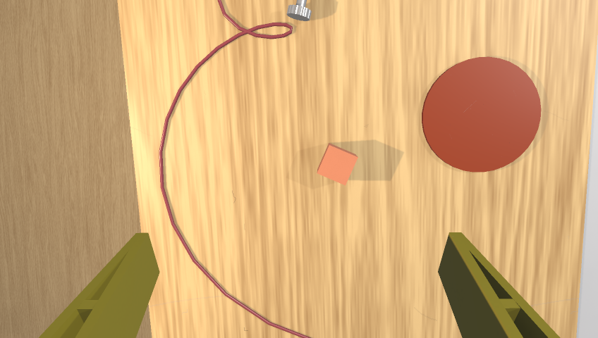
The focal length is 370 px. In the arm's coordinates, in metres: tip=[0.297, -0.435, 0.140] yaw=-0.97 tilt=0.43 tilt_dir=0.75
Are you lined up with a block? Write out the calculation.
Block: at (337, 164)
Where the gripper would land: (314, 165)
Offset right in the image ≈ 0.019 m
Offset up in the image ≈ 0.004 m
Image right, in the arm's axes = (cos(yaw), sin(yaw)) = (cos(-0.97), sin(-0.97)) = (0.565, -0.825)
Image up, in the arm's axes = (-sin(yaw), cos(yaw)) = (0.825, 0.565)
Move = offset right × image right + offset up × image up = 0.019 × (0.565, -0.825) + 0.004 × (0.825, 0.565) = (0.014, -0.013) m
New position = tip + move = (0.297, -0.435) + (0.014, -0.013) = (0.311, -0.448) m
Length of the move = √(0.014² + (-0.013)²) = 0.019 m
Lined up (within 0.02 m)? 0.019 < 0.02, so yes
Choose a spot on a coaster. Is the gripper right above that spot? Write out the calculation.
Coaster: at (481, 114)
Where the gripper would land: (314, 165)
Offset right in the image ≈ 0.138 m
Offset up in the image ≈ 0.044 m
Image right, in the arm's axes = (cos(yaw), sin(yaw)) = (cos(-0.97), sin(-0.97)) = (0.565, -0.825)
Image up, in the arm's axes = (-sin(yaw), cos(yaw)) = (0.825, 0.565)
Move = offset right × image right + offset up × image up = 0.138 × (0.565, -0.825) + 0.044 × (0.825, 0.565) = (0.114, -0.089) m
New position = tip + move = (0.297, -0.435) + (0.114, -0.089) = (0.411, -0.524) m
Length of the move = √(0.114² + (-0.089)²) = 0.145 m
Lined up (within 0.02 m)? 0.145 ≥ 0.02, so no
